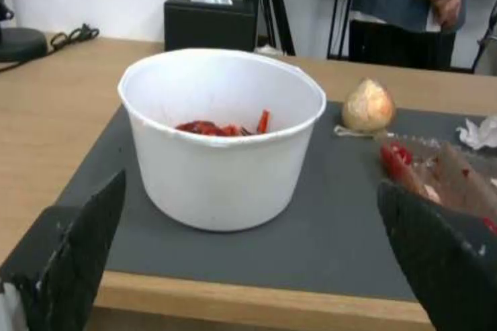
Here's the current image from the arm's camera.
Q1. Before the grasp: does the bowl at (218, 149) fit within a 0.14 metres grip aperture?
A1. no

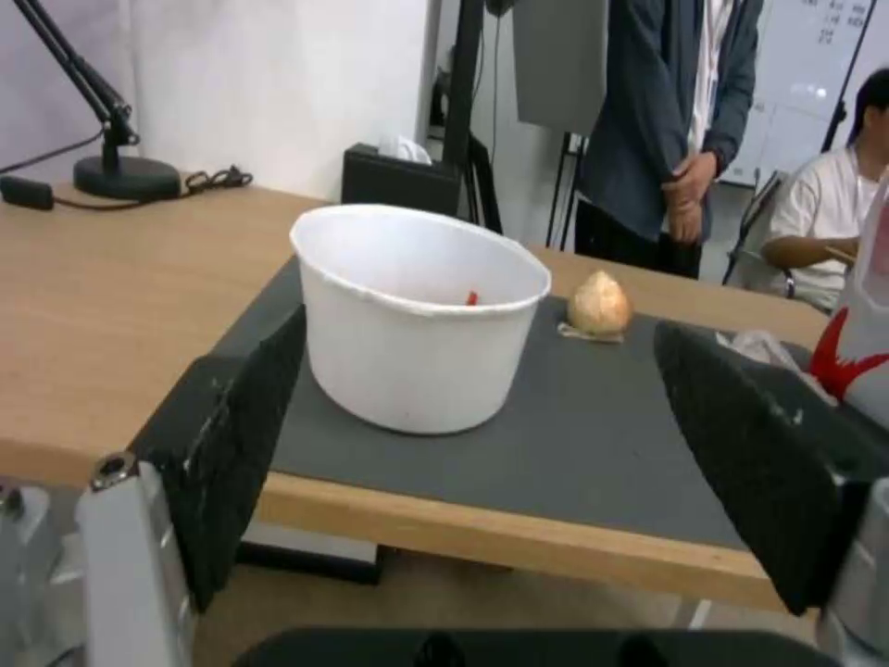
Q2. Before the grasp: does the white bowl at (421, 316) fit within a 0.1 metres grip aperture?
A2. no

